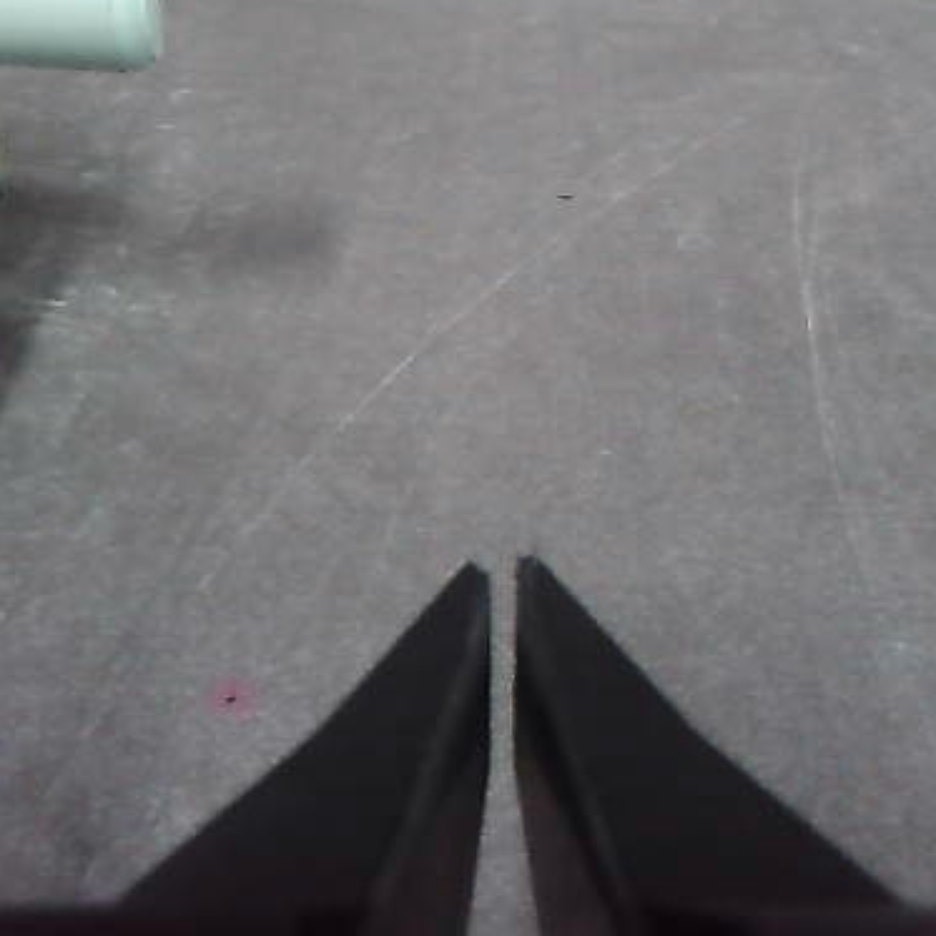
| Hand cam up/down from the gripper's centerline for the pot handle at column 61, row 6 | Up. |
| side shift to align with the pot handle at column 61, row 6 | Left 109 millimetres. |
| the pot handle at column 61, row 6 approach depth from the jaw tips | 189 millimetres. |
